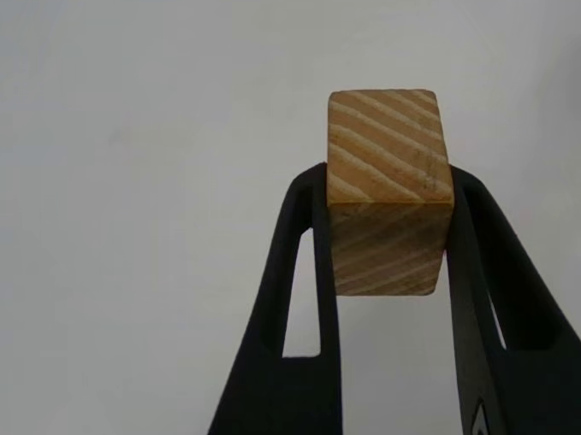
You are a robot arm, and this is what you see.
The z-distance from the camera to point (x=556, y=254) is 29.1 centimetres.
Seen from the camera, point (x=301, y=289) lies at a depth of 29.9 centimetres.
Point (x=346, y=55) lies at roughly 31.0 centimetres from the camera.
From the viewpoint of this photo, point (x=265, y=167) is 30.8 centimetres away.
